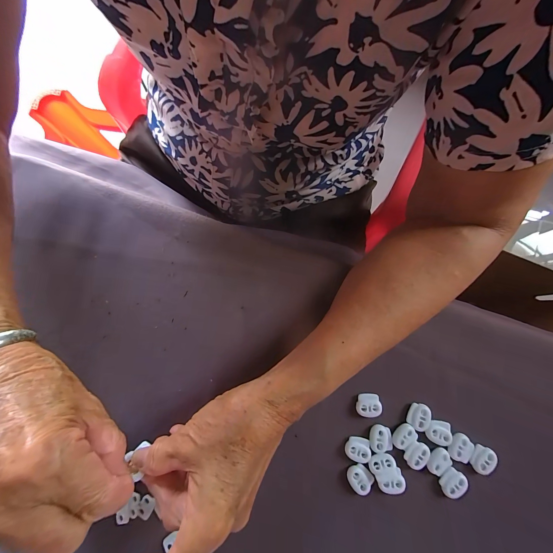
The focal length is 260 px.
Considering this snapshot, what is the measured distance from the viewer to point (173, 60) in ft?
0.634

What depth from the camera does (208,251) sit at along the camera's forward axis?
263 millimetres

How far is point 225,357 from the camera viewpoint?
23.9 centimetres

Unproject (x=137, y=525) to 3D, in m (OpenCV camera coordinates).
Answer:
(-0.117, 0.209, 0.215)

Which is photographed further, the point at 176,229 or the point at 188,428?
the point at 176,229

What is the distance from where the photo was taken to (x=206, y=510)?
14.9 centimetres

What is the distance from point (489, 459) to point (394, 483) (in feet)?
0.280

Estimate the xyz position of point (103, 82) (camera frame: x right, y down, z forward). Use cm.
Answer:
(-23.1, -25.9, 34.1)

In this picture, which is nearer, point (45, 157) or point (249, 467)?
point (249, 467)

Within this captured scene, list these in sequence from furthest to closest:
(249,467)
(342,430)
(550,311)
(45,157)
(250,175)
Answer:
(550,311) > (45,157) > (250,175) > (342,430) > (249,467)

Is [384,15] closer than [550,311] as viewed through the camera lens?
Yes

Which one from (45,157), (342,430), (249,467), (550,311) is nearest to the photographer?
(249,467)

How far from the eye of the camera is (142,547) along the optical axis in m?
0.215

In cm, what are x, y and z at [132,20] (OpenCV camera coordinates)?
(-10.3, -18.2, 18.2)

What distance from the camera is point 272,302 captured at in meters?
0.248

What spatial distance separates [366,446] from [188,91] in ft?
1.136

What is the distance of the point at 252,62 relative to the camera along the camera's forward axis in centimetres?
16.8

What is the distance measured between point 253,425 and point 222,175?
257 mm

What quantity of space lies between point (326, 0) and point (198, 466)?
281 millimetres

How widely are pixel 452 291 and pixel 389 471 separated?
160 mm

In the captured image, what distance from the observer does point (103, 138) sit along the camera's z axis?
0.747 metres

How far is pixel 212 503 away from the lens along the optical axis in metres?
0.150

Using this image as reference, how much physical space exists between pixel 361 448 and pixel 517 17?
11.59 inches
